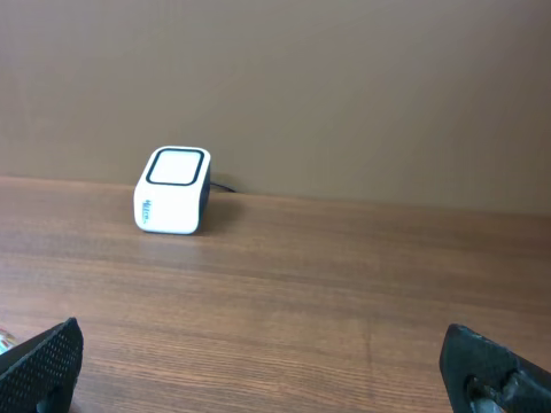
Figure out whether the surface at (501, 303) or the surface at (428, 86) is nearer the camera. Answer: surface at (501, 303)
So which is further, the surface at (88, 53) or the surface at (32, 358)? Answer: surface at (88, 53)
camera to the surface at (51, 220) distance pls
[cm] Digits only. Answer: 52.0
